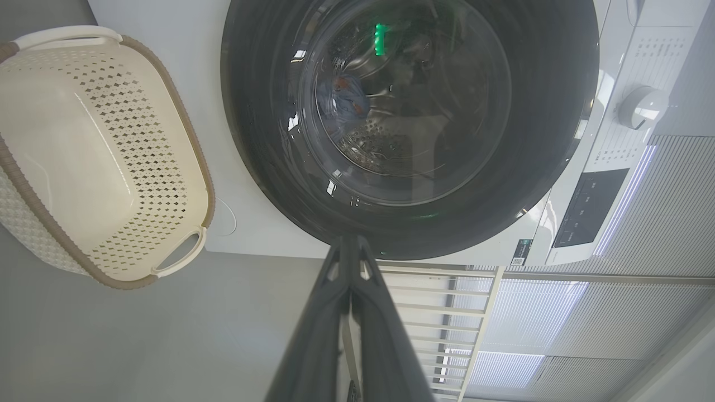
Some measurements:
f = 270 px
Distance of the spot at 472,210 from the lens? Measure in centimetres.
It's about 40.9 cm away.

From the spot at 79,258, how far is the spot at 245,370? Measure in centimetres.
approx 70.2 cm

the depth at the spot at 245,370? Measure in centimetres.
78.8 cm.

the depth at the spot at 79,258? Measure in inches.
About 10.1 in.

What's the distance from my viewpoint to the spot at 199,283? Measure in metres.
0.617 m.

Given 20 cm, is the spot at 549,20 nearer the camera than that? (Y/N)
N

